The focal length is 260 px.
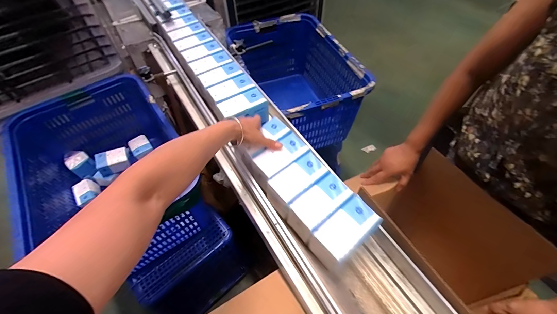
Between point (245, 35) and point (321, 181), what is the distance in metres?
1.117

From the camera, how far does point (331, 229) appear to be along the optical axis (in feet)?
1.537

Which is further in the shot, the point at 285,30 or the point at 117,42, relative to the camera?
the point at 285,30

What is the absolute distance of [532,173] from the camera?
0.473 m

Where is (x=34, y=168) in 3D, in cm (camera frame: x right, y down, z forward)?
(-90.5, 4.1, 96.2)

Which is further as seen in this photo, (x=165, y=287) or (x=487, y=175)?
(x=165, y=287)

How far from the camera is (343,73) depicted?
124.9 cm

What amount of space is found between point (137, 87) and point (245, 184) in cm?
85.2

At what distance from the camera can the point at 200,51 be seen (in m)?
0.811

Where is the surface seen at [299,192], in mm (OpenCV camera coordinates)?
(41, 69, 512)

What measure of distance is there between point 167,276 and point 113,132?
0.730 meters

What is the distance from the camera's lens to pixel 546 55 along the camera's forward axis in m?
0.407

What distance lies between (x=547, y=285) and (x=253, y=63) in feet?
4.826

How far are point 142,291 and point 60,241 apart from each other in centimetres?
85.8

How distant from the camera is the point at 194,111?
2.634 feet

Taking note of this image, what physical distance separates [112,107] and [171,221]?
660 mm

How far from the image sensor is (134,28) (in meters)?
1.122

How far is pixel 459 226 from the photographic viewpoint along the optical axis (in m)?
0.720

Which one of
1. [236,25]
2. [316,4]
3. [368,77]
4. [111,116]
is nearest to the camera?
[368,77]

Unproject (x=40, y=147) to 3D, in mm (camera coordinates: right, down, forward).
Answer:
(-944, -37, 1030)

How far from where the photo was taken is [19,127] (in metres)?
0.955

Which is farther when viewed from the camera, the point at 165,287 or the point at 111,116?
the point at 111,116

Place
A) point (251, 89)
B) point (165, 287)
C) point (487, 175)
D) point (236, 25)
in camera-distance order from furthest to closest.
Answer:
point (236, 25), point (165, 287), point (251, 89), point (487, 175)
